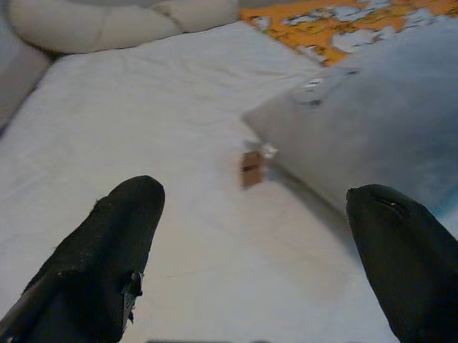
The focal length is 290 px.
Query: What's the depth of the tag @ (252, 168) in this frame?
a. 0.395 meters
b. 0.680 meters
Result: a
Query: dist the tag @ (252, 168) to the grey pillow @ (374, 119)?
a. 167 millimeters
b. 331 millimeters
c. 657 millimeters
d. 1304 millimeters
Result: a
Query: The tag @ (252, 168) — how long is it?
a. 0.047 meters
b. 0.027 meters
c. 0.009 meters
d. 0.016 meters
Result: a
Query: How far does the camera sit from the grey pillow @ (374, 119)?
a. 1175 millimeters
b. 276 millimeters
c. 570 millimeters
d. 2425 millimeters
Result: b
